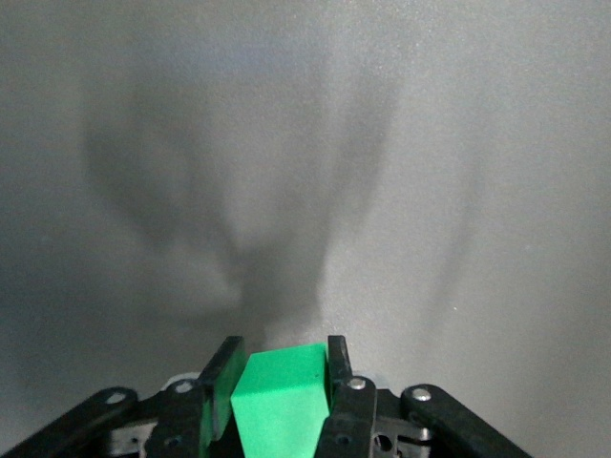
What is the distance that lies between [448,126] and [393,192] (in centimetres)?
4.0

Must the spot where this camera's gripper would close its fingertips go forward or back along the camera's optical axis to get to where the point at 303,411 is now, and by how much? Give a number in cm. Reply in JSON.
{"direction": "back", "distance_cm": 3.3}

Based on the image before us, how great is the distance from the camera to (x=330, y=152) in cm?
17.6

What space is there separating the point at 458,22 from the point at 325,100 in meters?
0.07

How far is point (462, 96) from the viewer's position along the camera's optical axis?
0.17 m

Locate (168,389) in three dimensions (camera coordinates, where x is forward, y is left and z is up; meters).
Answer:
(0.117, 0.044, -0.050)

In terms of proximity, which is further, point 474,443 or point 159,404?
point 159,404

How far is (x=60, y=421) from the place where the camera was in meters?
0.10

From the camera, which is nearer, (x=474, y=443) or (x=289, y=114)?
(x=474, y=443)

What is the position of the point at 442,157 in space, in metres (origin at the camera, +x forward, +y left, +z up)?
(0.178, -0.065, 0.036)

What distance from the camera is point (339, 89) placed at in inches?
6.62

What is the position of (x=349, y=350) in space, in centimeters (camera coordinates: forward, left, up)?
(20.5, -2.3, -6.5)

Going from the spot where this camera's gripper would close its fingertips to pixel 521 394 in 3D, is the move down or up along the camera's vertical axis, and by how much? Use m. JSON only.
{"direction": "down", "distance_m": 0.033}

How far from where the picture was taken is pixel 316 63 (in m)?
0.17

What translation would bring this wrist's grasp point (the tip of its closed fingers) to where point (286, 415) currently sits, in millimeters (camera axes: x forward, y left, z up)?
(-32, -3, -3)

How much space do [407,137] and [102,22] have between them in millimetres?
144

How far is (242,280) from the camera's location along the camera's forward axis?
19.1 centimetres

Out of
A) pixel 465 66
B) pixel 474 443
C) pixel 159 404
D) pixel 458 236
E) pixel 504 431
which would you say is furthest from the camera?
pixel 504 431

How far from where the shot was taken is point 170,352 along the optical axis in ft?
0.66

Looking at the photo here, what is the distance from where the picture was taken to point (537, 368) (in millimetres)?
211

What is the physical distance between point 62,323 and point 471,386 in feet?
0.75

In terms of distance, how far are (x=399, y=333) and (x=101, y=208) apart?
0.547 feet

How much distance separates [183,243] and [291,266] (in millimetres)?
55

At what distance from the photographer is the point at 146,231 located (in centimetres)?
18.2

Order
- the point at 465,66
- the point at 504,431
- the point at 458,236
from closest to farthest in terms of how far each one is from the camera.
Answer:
the point at 465,66, the point at 458,236, the point at 504,431

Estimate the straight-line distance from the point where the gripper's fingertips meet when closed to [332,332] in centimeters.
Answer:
4.5
